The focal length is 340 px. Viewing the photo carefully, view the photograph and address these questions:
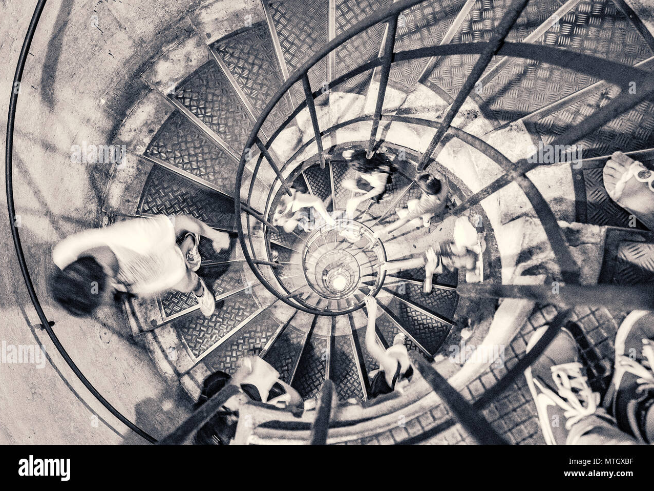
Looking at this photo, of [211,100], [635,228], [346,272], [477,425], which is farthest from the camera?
[346,272]

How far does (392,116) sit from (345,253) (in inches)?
106

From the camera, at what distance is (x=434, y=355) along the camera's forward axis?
432 cm

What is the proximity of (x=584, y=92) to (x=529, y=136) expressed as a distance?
547 mm

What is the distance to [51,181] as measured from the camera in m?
3.99

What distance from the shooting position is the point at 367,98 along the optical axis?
4.05 metres

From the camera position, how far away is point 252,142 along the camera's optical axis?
10.4ft

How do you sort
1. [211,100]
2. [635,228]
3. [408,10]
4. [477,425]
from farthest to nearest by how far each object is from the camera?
[211,100] → [408,10] → [635,228] → [477,425]

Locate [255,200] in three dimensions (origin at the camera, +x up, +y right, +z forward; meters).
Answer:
(0.64, -1.02, 4.81)

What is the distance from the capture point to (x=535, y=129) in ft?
10.8

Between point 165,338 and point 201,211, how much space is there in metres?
1.78

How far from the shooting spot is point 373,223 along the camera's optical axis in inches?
200

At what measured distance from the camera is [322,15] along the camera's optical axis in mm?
4020

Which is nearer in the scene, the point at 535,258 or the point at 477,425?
the point at 477,425

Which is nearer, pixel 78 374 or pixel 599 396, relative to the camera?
pixel 599 396

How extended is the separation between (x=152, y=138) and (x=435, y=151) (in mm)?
3672

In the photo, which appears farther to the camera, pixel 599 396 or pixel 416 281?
pixel 416 281

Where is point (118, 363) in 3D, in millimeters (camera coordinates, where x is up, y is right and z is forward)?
(-1530, -2707, 4376)

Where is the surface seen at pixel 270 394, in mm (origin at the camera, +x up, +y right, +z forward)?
(-1934, -730, 4384)

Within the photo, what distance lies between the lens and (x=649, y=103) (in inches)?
120

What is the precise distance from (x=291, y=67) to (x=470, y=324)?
3.77 meters

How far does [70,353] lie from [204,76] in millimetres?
3744

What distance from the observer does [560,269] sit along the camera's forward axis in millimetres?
2873
